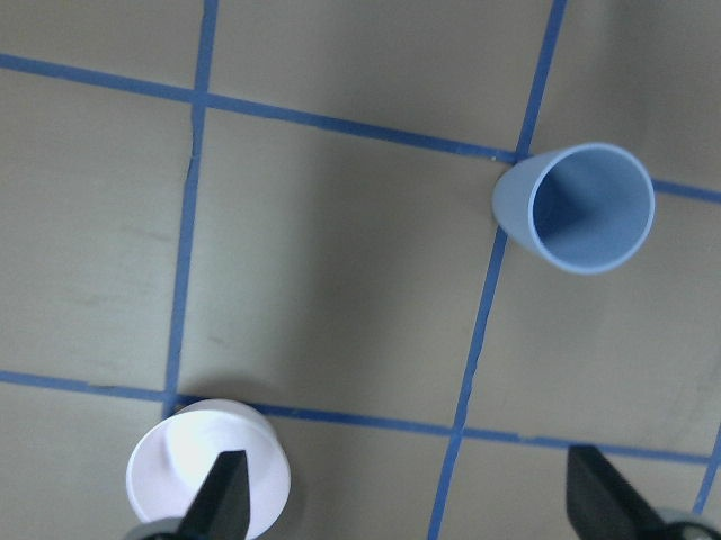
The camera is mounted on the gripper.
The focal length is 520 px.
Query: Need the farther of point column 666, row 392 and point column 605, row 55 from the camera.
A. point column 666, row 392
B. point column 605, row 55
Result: A
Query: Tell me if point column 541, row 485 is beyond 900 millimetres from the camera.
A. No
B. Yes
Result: A
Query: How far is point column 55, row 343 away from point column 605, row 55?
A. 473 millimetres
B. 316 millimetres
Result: A
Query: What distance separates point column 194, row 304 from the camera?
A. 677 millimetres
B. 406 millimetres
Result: B
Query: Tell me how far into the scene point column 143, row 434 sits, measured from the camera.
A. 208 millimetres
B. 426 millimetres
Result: B
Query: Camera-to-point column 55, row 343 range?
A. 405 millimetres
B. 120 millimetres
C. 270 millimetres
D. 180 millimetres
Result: A
